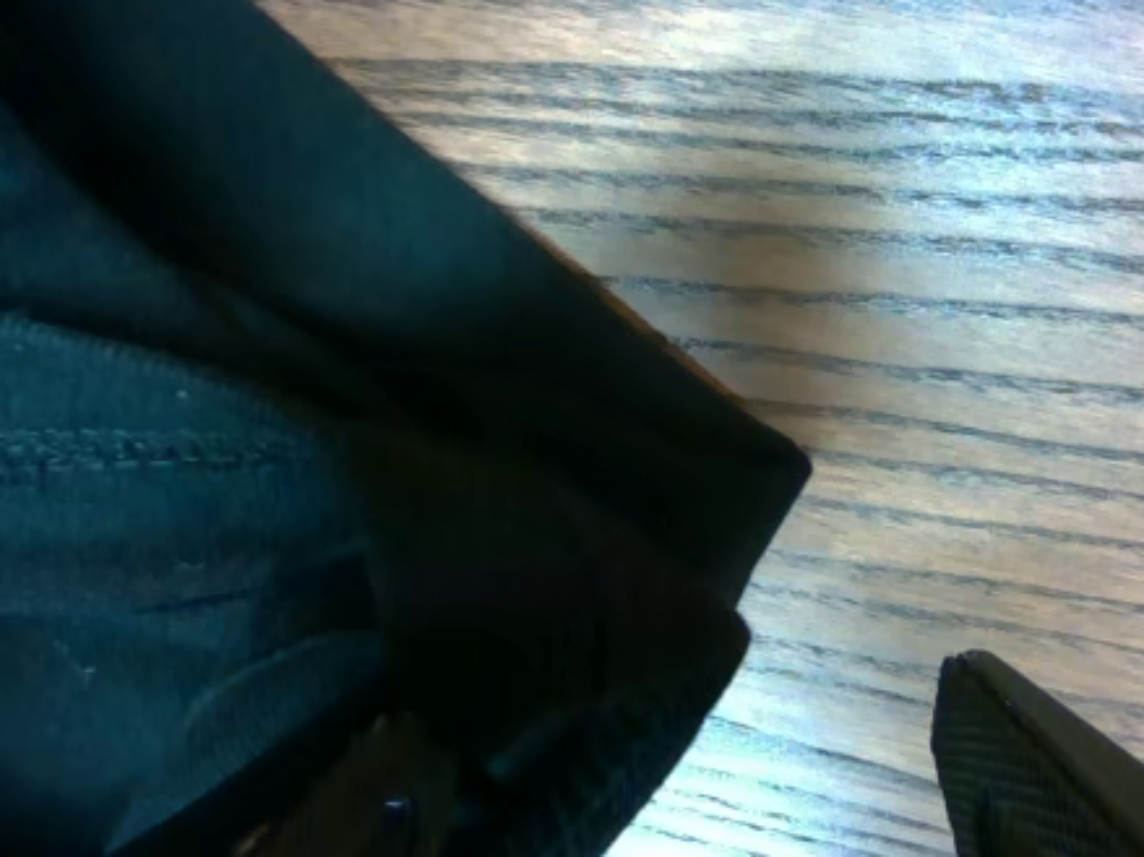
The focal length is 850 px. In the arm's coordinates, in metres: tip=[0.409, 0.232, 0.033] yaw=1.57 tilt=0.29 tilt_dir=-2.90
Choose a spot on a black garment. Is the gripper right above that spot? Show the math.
Black garment: at (306, 480)
Where the gripper would land: (703, 640)
Offset right in the image: about -0.062 m
Offset up in the image: about 0.015 m
Image right, in the arm's axes = (cos(yaw), sin(yaw)) = (cos(1.57), sin(1.57)) = (0.001, 1.000)
Image up, in the arm's axes = (-sin(yaw), cos(yaw)) = (-1.000, 0.001)
Move = offset right * image right + offset up * image up = -0.062 * (0.001, 1.000) + 0.015 * (-1.000, 0.001) = (-0.015, -0.062) m
Target = tip + move = (0.409, 0.232) + (-0.015, -0.062) = (0.394, 0.170) m
Distance to move = sqrt((-0.015)^2 + (-0.062)^2) = 0.064 m
Lined up (within 0.02 m)? 0.064 >= 0.02, so no
